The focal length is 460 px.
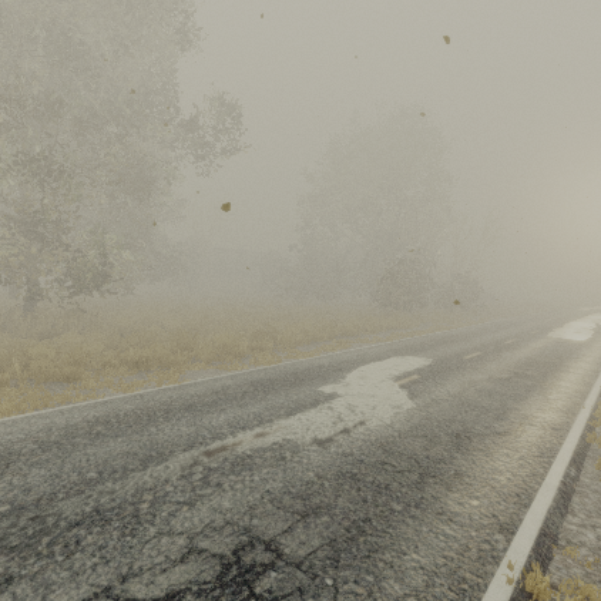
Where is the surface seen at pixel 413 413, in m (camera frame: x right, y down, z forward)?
(2.03, 1.98, 7.95)

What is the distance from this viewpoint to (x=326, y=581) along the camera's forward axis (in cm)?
368

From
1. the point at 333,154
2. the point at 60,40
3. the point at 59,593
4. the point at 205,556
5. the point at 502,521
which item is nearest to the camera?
the point at 59,593

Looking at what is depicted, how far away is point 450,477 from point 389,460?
802 millimetres

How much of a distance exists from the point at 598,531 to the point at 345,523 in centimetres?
281

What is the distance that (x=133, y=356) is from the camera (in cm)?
1190

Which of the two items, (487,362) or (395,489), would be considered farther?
(487,362)

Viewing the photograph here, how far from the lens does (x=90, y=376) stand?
10.8m

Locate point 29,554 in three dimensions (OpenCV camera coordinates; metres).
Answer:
(-2.13, 2.01, 3.96)

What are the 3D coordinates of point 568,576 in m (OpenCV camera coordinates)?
(2.44, 2.49, 4.00)

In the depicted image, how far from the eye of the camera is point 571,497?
541cm

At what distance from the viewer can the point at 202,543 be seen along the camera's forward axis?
4.13m

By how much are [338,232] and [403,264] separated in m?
7.79

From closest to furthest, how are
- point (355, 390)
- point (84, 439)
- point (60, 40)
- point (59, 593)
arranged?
point (59, 593)
point (84, 439)
point (355, 390)
point (60, 40)

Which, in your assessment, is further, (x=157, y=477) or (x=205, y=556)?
(x=157, y=477)

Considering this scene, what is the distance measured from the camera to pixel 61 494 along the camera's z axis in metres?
4.94

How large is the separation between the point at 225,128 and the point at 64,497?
61.3 feet

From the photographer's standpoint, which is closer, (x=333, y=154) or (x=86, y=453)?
(x=86, y=453)

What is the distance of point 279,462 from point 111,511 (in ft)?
6.37

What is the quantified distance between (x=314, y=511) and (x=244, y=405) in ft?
12.2
